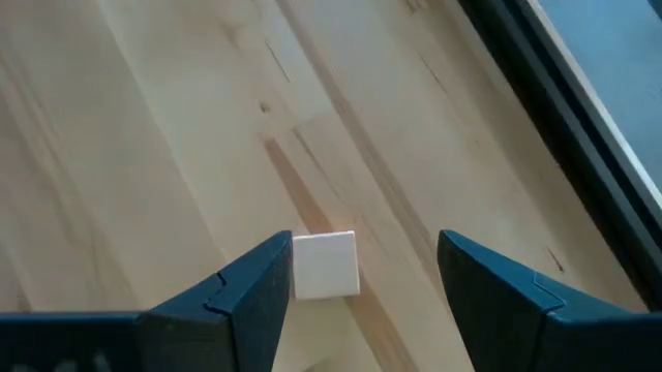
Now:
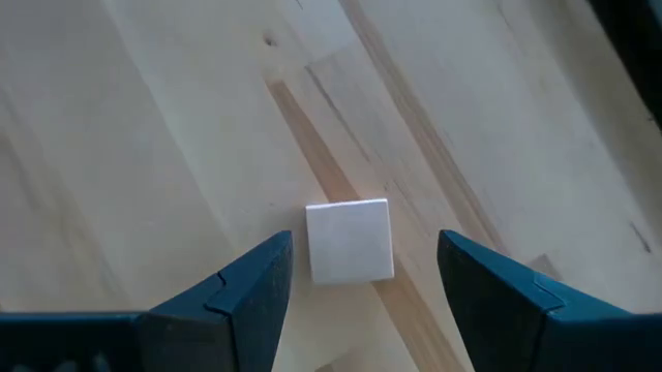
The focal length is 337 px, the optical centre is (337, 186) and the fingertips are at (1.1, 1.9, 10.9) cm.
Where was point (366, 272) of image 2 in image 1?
[339, 288]
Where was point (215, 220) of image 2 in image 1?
[217, 249]
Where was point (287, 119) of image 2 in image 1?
[277, 169]
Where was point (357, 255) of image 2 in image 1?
[331, 276]
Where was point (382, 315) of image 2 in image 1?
[351, 326]
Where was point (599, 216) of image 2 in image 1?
[522, 243]
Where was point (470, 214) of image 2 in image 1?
[421, 242]
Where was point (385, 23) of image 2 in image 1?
[354, 95]
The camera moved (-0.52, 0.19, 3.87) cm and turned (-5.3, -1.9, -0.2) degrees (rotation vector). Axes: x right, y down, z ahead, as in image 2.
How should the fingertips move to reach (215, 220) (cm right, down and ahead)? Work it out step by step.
In image 1: (217, 249)
Lens distortion: small, but there's too little parallax to triangulate reliably
Estimated depth ≈ 13.7 cm
Right of the camera = (x - centre x) × depth / focal length = (215 - 337) × 13.7 / 337 = -5.0 cm
Down from the camera = (y - centre y) × depth / focal length = (220 - 186) × 13.7 / 337 = 1.4 cm
Offset = (right, down, depth) - fingertips = (-5.0, 1.4, 13.7) - (1.1, 1.9, 10.9) = (-6.1, -0.5, 2.8) cm
Between the fingers? no
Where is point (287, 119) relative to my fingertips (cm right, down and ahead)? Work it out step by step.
In image 1: (277, 169)
Lens distortion: small, but there's too little parallax to triangulate reliably
Estimated depth ≈ 14.0 cm
Right of the camera = (x - centre x) × depth / focal length = (287 - 337) × 14.0 / 337 = -2.1 cm
Down from the camera = (y - centre y) × depth / focal length = (119 - 186) × 14.0 / 337 = -2.8 cm
Offset = (right, down, depth) - fingertips = (-2.1, -2.8, 14.0) - (1.1, 1.9, 10.9) = (-3.2, -4.7, 3.1) cm
Between the fingers? no
